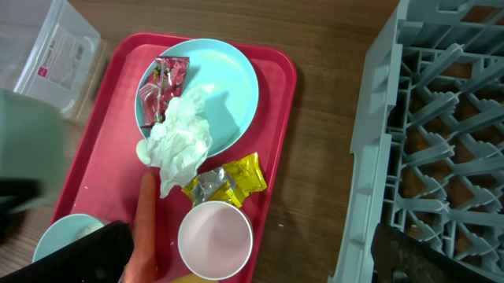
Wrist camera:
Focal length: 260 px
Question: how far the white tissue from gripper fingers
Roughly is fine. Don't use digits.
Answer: Ten inches.

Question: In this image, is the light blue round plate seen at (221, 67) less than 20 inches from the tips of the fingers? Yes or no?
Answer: Yes.

